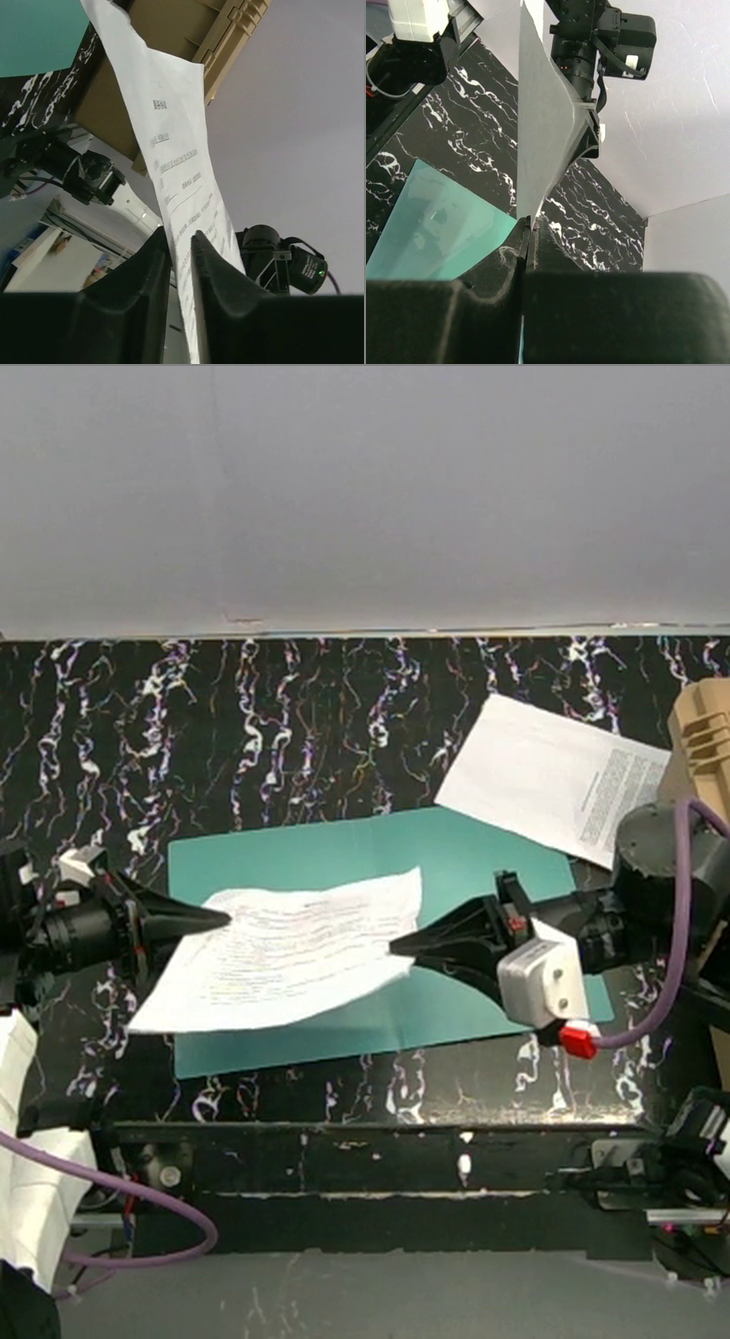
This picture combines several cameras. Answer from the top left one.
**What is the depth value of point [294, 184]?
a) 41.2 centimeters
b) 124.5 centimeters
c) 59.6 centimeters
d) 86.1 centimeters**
d

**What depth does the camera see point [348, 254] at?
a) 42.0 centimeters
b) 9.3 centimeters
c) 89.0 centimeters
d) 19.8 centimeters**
c

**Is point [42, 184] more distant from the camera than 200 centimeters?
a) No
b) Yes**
a

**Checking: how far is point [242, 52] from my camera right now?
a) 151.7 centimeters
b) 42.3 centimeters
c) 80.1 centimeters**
c

